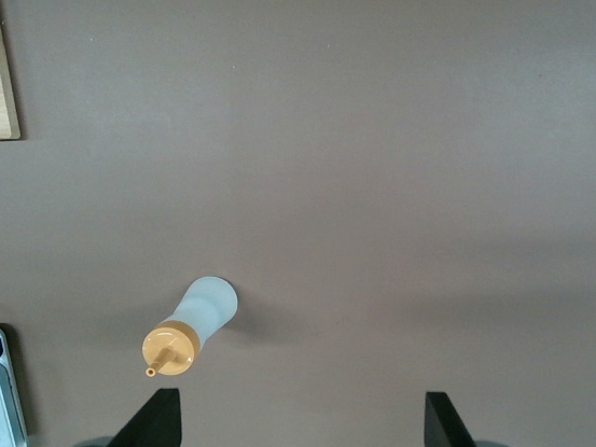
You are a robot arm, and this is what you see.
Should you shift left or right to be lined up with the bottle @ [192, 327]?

left

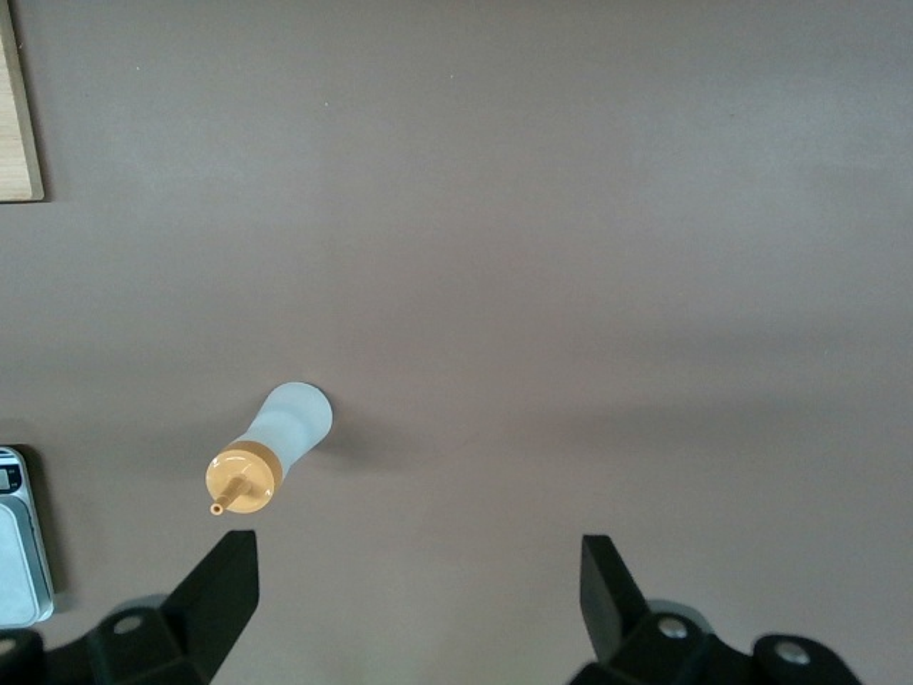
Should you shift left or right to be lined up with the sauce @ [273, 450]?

left

